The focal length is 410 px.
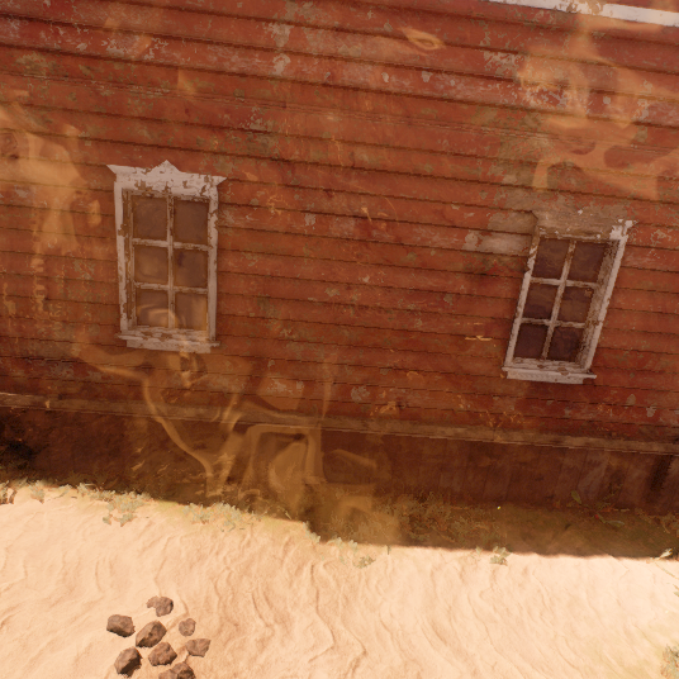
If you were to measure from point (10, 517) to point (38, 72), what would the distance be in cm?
410

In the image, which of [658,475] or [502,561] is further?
[658,475]

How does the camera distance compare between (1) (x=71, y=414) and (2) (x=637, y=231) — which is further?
(1) (x=71, y=414)

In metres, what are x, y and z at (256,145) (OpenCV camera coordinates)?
(-0.76, -1.77, 3.74)

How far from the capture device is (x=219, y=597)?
128 inches

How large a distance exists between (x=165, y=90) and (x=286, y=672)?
472cm

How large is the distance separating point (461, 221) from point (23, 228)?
13.7 feet

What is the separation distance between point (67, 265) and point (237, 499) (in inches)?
116

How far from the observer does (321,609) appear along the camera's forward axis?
3.28 meters

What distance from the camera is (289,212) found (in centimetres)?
391

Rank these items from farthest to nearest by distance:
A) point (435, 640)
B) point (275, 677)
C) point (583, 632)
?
1. point (583, 632)
2. point (435, 640)
3. point (275, 677)

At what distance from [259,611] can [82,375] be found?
291 cm

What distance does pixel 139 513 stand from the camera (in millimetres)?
4085

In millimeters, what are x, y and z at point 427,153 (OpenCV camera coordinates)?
(818, -1726, 3847)

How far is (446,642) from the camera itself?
3.13 metres

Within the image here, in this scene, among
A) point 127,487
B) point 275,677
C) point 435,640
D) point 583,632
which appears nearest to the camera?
point 275,677

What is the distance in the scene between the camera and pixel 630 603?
145 inches

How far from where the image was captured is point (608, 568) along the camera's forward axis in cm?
408

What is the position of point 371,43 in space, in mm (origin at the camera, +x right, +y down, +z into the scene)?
(277, -2561, 3591)

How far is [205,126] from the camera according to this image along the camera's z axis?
368 cm

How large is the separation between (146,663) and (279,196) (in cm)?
383

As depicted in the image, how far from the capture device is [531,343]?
554 cm

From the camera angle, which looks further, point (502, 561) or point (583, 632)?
point (502, 561)
